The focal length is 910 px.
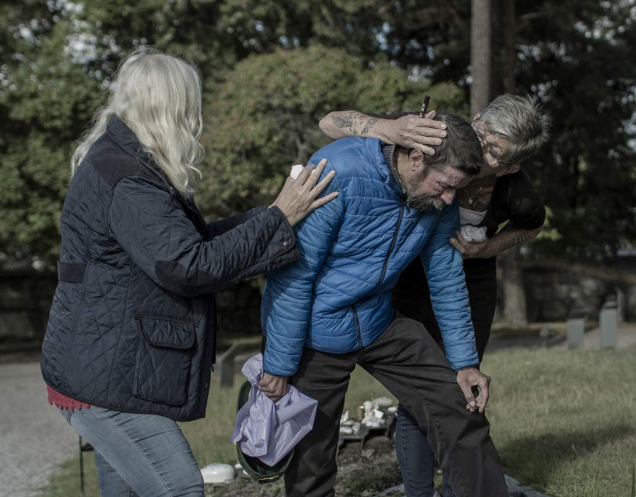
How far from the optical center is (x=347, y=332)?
350 centimetres

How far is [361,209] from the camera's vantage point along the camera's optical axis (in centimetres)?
338

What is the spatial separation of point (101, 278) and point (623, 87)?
81.6 ft

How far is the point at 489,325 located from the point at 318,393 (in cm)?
109

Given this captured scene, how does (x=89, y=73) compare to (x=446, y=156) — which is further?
(x=89, y=73)

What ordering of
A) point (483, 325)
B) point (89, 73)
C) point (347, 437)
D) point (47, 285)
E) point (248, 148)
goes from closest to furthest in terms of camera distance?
point (483, 325)
point (347, 437)
point (248, 148)
point (89, 73)
point (47, 285)

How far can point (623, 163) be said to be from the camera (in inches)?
1015

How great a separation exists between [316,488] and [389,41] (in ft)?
66.5

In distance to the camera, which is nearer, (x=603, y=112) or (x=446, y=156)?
(x=446, y=156)

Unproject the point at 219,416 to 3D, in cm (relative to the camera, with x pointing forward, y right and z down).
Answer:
(843, -90, 154)

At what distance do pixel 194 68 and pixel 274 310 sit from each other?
3.00ft

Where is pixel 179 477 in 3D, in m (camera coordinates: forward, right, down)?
(3.09, -0.47, 0.77)

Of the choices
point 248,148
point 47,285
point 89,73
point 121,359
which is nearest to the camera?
point 121,359

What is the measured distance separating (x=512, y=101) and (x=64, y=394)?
2039 millimetres

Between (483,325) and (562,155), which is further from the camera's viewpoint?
(562,155)

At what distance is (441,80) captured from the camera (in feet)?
76.0

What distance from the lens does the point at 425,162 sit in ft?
10.9

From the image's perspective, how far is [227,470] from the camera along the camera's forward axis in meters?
6.28

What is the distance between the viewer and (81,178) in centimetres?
319

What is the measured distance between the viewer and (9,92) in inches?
734

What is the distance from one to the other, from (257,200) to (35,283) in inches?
378

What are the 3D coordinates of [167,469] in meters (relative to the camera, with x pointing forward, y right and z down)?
(3.08, -0.51, 0.74)

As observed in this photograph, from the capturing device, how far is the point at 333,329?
11.4 ft
